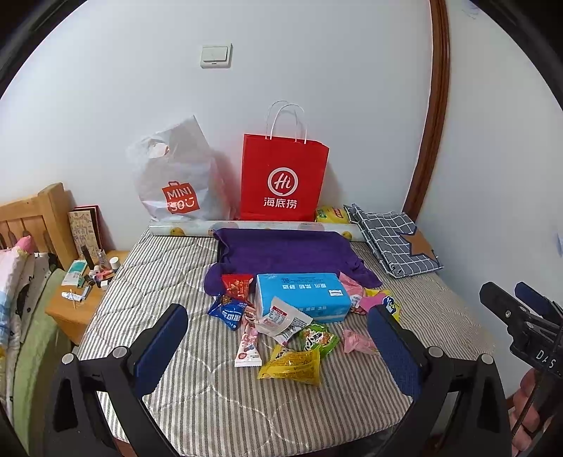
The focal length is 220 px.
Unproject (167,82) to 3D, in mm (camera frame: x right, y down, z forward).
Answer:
(-331, -487, 445)

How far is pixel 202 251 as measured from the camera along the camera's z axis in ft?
1.69

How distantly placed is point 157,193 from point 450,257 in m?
0.97

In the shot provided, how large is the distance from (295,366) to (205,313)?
18.9 cm

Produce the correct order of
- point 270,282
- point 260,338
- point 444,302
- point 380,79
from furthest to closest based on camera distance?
point 380,79, point 444,302, point 270,282, point 260,338

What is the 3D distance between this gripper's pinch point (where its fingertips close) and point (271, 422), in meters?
0.21

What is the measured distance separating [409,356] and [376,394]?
27.5cm

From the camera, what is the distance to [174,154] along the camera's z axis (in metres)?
0.43

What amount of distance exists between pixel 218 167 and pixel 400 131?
0.66 metres

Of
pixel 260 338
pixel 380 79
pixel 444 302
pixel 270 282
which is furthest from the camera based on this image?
pixel 380 79

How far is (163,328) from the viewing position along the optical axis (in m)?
0.08

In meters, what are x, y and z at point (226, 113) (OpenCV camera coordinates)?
(-0.154, -0.389, 0.541)

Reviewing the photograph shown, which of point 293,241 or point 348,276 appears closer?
point 348,276

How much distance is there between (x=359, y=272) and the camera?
0.47m

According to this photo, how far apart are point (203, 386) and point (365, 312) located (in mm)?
317

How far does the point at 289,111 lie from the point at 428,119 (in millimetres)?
558

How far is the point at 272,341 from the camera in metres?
0.32

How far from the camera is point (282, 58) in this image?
46.1 centimetres

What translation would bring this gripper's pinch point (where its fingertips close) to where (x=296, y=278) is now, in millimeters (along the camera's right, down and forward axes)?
(32, 25, 249)

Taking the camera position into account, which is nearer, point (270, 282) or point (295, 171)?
point (270, 282)

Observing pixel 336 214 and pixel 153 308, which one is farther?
pixel 336 214

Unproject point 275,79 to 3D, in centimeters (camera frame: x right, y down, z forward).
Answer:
(-0.8, -48.6, 50.0)

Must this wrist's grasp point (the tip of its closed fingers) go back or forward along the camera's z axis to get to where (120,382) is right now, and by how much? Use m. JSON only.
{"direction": "back", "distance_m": 0.085}

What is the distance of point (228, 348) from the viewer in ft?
0.99

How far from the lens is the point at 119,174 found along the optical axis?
572mm

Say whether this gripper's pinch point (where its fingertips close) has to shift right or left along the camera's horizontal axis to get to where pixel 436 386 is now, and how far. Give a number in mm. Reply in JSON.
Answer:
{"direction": "right", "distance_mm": 53}

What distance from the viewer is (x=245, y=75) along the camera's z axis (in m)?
0.48
